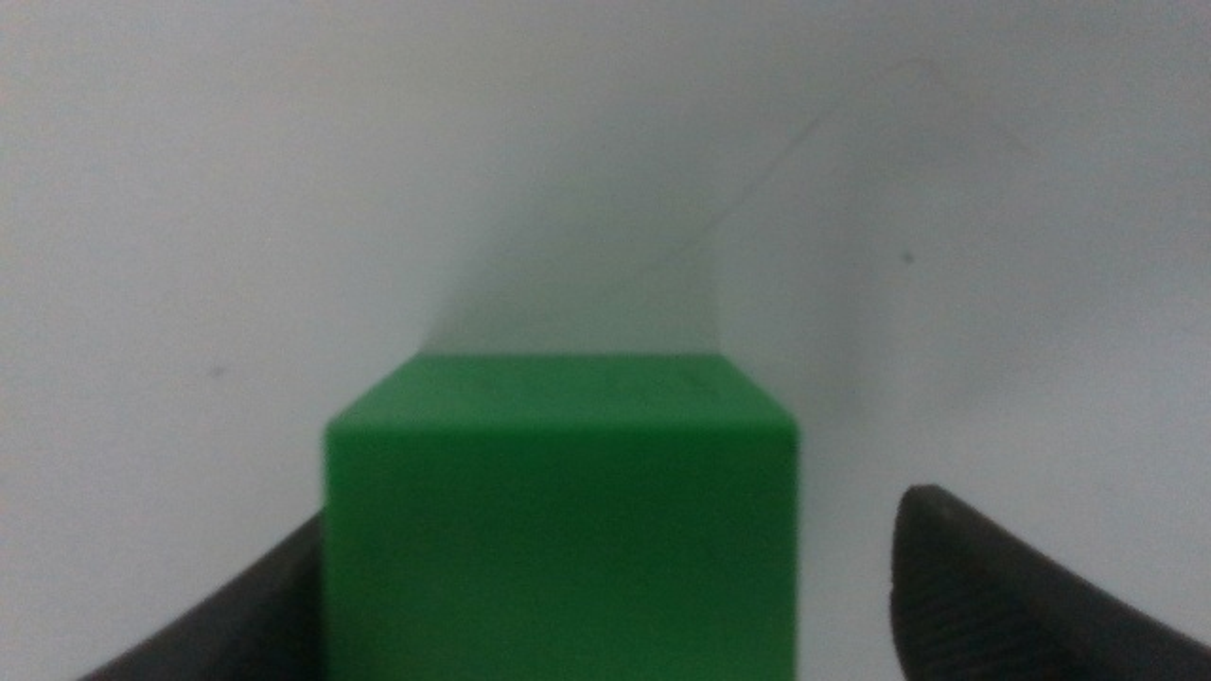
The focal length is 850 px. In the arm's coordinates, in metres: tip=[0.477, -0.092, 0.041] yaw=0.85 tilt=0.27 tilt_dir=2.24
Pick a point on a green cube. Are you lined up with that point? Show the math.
Green cube: at (562, 511)
Spot straight below the gripper: (641, 550)
Error right in the image ≈ -0.010 m
Error up in the image ≈ 0.013 m
Image right, in the arm's axes = (cos(yaw), sin(yaw)) = (cos(0.85), sin(0.85)) = (0.660, 0.751)
Image up, in the arm's axes = (-sin(yaw), cos(yaw)) = (-0.751, 0.660)
Move = error right * image right + error up * image up = -0.010 * (0.660, 0.751) + 0.013 * (-0.751, 0.660) = (-0.016, 0.001) m
Goal = tip + move = (0.477, -0.092) + (-0.016, 0.001) = (0.461, -0.091) m
Length of the move = sqrt((-0.016)^2 + 0.001^2) = 0.016 m
Lined up (within 0.02 m)? 0.016 < 0.02, so yes
